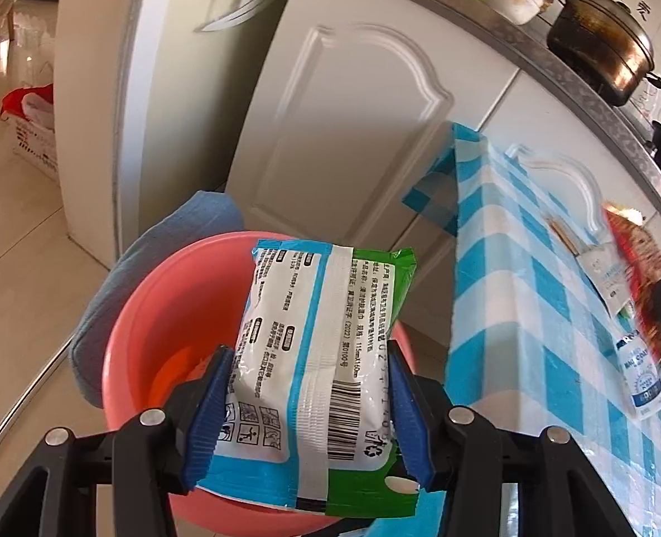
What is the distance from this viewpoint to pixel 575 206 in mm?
525

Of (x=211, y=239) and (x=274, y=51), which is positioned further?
(x=274, y=51)

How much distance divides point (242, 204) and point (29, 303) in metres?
0.588

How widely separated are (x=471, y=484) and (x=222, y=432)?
7.9 centimetres

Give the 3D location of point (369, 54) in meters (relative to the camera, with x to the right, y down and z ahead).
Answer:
(0.072, -0.360, 0.496)

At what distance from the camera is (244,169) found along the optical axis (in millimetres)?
729

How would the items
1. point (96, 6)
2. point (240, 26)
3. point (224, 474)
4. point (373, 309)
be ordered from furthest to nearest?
point (240, 26), point (96, 6), point (373, 309), point (224, 474)

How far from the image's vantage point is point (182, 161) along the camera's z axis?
0.677m

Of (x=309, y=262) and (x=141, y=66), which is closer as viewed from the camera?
(x=309, y=262)

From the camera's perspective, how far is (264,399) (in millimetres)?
102

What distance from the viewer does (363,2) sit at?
0.437m

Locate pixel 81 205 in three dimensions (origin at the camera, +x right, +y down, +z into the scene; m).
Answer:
(-0.524, -0.133, 0.576)

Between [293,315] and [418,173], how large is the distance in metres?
0.553

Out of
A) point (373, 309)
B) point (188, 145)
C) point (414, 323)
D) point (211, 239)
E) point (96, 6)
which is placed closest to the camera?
point (373, 309)

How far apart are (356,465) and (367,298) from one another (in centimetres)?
6.1

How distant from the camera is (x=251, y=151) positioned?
0.693 m

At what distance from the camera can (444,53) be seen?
455mm

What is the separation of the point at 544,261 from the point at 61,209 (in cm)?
108.4

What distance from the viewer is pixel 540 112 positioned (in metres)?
0.456

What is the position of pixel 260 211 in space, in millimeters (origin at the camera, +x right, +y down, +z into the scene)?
(-166, -137, 792)

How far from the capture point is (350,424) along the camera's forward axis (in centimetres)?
9.9

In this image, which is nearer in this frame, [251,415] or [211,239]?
[251,415]

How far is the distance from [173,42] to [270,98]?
0.756 feet
